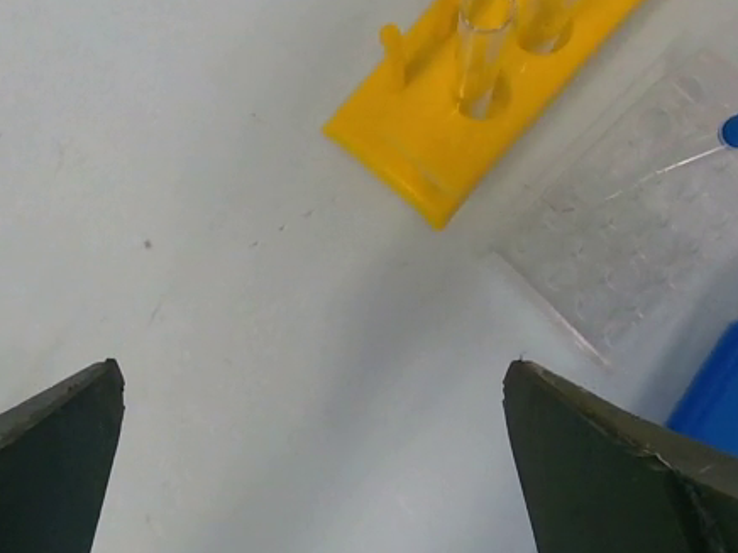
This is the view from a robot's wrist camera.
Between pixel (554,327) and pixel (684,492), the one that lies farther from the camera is pixel (554,327).
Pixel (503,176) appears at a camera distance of 33.3 centimetres.
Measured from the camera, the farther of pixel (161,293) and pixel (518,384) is pixel (161,293).
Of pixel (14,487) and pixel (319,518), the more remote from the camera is pixel (319,518).
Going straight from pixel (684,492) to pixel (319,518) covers 28.0 centimetres.
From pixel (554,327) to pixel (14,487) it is 27.8 centimetres.
